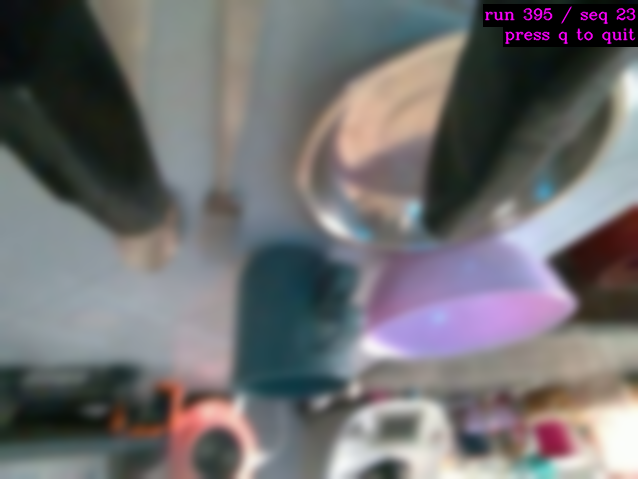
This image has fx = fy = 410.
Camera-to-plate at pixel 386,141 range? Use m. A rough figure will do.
0.19 m.
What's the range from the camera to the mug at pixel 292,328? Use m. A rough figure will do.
0.23 m.
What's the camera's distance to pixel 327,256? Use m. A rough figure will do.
0.29 m.
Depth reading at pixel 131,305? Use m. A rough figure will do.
0.34 m.
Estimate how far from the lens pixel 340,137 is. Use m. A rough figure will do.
0.18 m.
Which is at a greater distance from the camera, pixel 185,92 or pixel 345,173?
Pixel 345,173.
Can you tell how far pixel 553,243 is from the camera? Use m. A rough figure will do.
0.31 m.
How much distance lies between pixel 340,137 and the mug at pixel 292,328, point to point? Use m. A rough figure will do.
0.11 m.
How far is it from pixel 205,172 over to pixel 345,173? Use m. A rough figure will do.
0.07 m.
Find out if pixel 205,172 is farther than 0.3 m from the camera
No.
